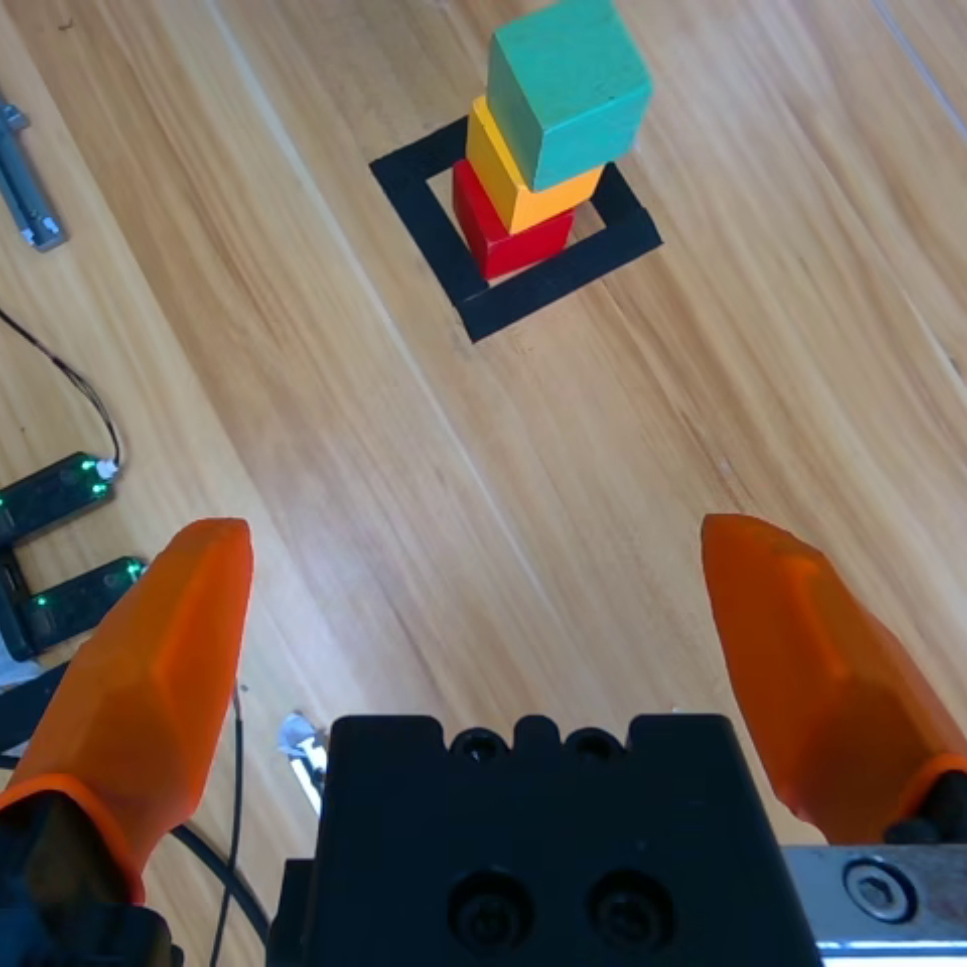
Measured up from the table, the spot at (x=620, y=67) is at 0.119 metres.
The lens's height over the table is 0.355 metres.
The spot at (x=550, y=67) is 0.118 metres above the table.
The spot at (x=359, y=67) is 0.000 metres above the table.
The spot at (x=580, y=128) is 0.112 metres above the table.
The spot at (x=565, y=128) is 0.115 metres above the table.
